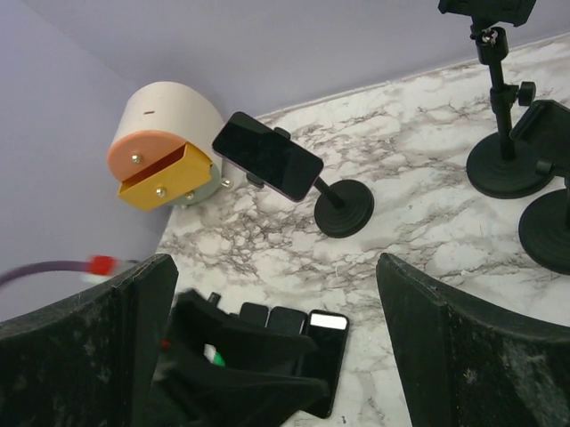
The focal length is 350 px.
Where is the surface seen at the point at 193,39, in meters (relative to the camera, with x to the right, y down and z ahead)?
(-0.202, -0.380, 0.744)

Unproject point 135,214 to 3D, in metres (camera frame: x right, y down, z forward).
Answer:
(-0.404, -0.003, 0.926)

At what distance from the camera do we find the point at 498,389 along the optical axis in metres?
0.063

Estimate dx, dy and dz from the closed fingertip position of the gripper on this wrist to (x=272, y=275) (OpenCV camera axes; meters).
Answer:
(-0.022, 0.092, 0.507)

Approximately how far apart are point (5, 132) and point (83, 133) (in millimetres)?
152

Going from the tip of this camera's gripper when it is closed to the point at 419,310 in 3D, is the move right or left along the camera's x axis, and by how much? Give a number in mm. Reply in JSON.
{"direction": "right", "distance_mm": 44}

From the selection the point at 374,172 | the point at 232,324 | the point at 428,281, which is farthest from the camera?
the point at 374,172

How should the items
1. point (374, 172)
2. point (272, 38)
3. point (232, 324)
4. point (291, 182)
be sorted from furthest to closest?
point (272, 38)
point (374, 172)
point (291, 182)
point (232, 324)

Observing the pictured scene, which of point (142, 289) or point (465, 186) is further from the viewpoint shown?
point (465, 186)

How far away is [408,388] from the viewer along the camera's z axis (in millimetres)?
111

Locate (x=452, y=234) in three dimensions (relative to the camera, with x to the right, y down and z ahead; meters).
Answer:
(0.239, 0.027, 0.503)

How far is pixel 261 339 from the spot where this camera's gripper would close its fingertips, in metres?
0.176

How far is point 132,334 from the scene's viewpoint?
0.107 metres

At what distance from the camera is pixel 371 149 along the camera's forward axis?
66.0 centimetres

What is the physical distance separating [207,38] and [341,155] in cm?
38.0

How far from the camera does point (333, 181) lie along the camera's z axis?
0.676 m

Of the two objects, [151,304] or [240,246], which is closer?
[151,304]

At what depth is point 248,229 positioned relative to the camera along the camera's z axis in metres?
0.752

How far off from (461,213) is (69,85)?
0.875 meters

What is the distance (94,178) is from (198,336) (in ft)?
2.342

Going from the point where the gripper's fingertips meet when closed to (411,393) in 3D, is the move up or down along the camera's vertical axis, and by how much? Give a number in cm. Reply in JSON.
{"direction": "down", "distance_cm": 3.6}

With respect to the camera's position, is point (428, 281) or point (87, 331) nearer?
point (87, 331)

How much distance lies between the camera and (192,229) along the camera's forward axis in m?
0.862

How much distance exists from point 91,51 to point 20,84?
0.626ft

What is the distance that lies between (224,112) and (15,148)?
484mm

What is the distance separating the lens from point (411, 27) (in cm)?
60.8

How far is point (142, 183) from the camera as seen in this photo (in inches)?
29.05
